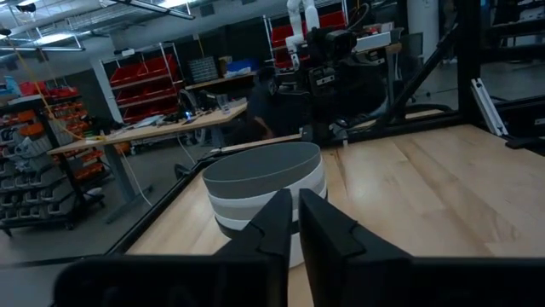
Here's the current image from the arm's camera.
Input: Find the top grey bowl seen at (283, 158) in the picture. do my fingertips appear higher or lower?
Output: lower
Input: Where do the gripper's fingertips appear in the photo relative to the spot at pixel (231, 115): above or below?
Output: below
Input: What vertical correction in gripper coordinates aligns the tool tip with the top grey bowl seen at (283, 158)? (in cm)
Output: down: 8.9 centimetres
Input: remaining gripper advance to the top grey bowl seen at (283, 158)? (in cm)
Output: approx. 29.2 centimetres
